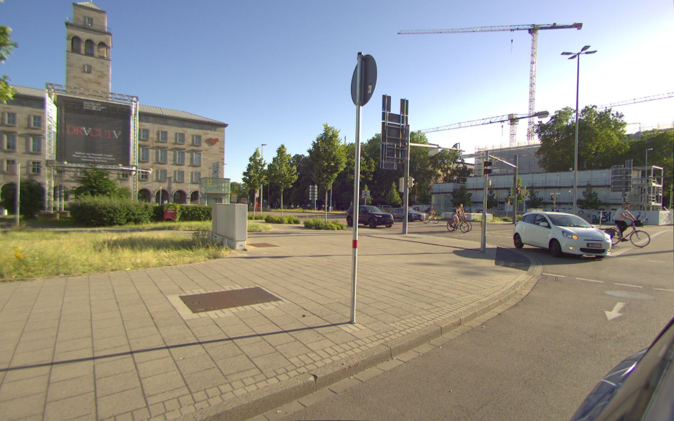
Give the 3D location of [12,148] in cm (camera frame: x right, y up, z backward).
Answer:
(-5824, 1015, -6336)

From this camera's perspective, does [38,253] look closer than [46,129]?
Yes

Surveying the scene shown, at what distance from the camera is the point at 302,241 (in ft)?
44.0

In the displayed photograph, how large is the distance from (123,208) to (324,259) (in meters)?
16.8

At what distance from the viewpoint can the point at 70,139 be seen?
23354 mm

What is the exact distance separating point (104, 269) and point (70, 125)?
881 inches

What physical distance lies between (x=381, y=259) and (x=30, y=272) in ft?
24.2

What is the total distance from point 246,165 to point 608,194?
191ft

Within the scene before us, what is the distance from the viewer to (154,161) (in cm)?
7549

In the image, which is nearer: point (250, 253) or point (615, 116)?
point (250, 253)

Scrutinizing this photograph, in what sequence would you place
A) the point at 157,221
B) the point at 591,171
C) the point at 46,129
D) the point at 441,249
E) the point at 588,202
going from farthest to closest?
the point at 591,171, the point at 588,202, the point at 46,129, the point at 157,221, the point at 441,249

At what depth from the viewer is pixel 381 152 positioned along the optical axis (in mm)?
19965

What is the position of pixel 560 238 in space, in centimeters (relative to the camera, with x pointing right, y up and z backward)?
(759, -102, -1162)

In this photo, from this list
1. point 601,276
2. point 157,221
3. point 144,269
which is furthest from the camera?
point 157,221

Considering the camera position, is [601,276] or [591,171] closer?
[601,276]

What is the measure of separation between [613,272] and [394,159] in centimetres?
1298

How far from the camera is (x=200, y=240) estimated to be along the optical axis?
36.8 ft

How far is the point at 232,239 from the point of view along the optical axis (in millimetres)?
10889

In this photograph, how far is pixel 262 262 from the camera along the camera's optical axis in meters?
8.02

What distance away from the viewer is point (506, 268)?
346 inches

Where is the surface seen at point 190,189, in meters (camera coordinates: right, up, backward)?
(-32.35, 3.70, -79.43)

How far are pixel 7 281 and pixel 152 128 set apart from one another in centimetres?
7921

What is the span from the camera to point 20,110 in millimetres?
63882
